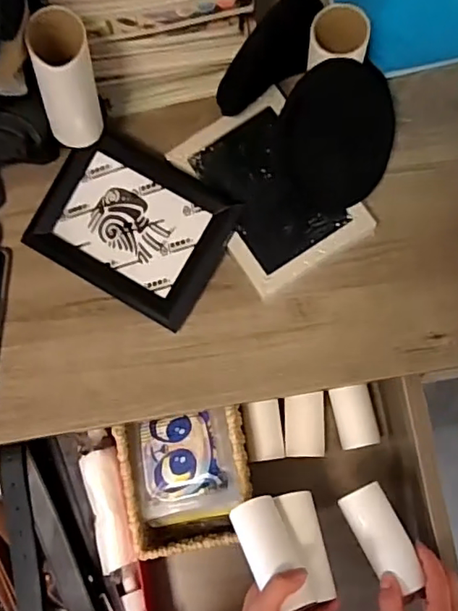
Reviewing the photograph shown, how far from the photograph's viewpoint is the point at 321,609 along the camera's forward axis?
449 millimetres

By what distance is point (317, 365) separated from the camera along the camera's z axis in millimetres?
480

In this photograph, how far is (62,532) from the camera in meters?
0.513

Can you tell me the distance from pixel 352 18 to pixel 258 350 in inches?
9.85

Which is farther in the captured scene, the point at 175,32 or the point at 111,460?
the point at 111,460

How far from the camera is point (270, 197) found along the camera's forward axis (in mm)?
507

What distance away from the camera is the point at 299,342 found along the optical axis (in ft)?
1.582

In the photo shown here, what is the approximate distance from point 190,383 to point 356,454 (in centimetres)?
23.2

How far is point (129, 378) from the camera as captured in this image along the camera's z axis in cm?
48.2

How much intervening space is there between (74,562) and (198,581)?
0.474 feet

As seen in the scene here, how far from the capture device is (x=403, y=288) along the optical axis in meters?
0.484

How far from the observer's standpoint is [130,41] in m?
0.483

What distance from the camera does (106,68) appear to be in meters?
0.506

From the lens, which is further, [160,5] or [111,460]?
[111,460]

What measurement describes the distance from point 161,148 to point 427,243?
24.6 cm

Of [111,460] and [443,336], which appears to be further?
[111,460]

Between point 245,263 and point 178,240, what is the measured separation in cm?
6.0

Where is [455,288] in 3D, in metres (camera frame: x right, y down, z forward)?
(0.192, -0.009, 0.477)

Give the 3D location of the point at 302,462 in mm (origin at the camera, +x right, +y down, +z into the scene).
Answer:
(84, 182, 600)

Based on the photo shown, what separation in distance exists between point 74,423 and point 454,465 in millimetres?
916

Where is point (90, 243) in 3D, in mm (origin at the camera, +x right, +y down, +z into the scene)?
(-120, -46, 503)
